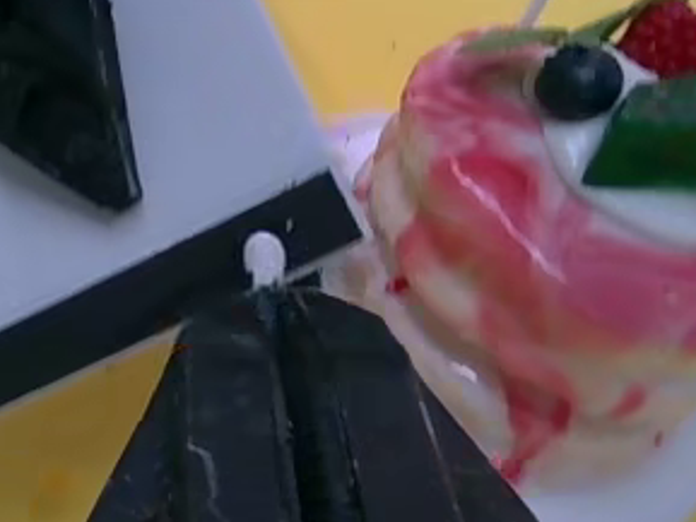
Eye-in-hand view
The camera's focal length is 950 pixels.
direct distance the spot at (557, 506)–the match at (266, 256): 0.120 metres.
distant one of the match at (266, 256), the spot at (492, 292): The spot at (492, 292).
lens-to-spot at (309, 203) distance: 0.117 metres.
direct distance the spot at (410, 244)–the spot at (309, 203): 0.078 metres.
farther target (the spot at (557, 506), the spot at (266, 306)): The spot at (557, 506).
